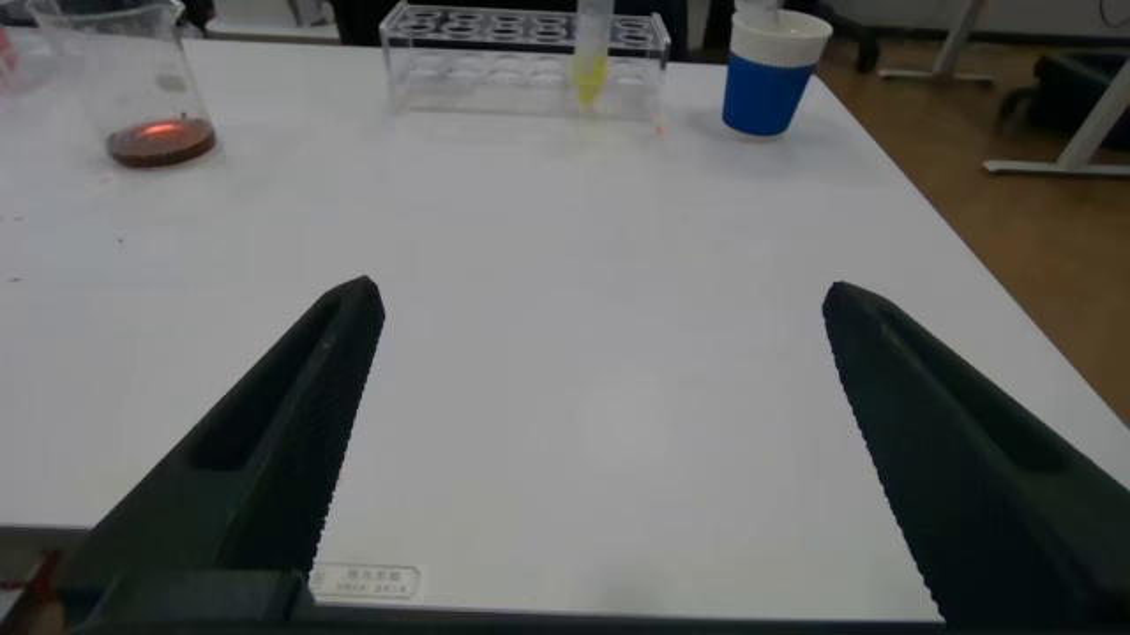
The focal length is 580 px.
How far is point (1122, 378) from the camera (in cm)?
133.2
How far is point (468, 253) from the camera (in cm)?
36.6
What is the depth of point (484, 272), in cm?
35.3
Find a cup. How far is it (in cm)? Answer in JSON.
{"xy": [774, 53], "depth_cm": 44.5}
